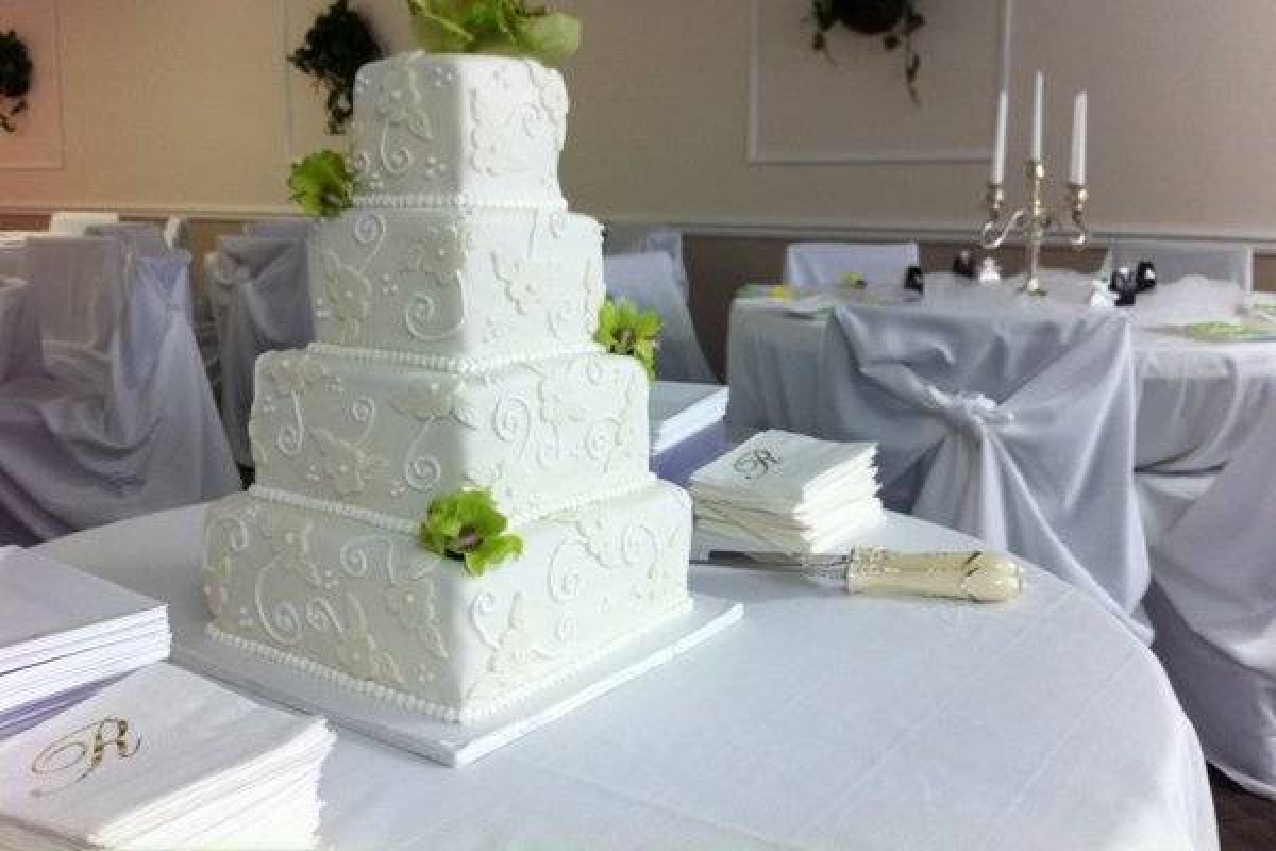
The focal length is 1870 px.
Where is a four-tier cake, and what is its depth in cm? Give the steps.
Location: (447, 418)
Opposite edges: (434, 711), (473, 60)
Span in pixels = √((473 - 434)² + (711 - 60)²) = 652 px
True span ≈ 43.6 cm
Distance = focal length · true span / span in pixels = 1870 · 43.6 / 652 = 125.0 cm
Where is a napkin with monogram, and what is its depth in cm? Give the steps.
Location: (790, 492)
Opposite edges: (692, 496), (877, 490)
Span in pixels = √((877 - 692)² + (496 - 490)²) = 185 px
True span ≈ 14.3 cm
Distance = focal length · true span / span in pixels = 1870 · 14.3 / 185 = 144.5 cm
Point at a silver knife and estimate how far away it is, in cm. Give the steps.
Location: (894, 573)
Opposite edges: (702, 560), (1021, 581)
Span in pixels = √((1021 - 702)² + (581 - 560)²) = 320 px
True span ≈ 23.1 cm
Distance = focal length · true span / span in pixels = 1870 · 23.1 / 320 = 135.0 cm
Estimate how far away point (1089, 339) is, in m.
1.91
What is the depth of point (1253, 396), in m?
1.94
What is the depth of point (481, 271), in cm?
123.3
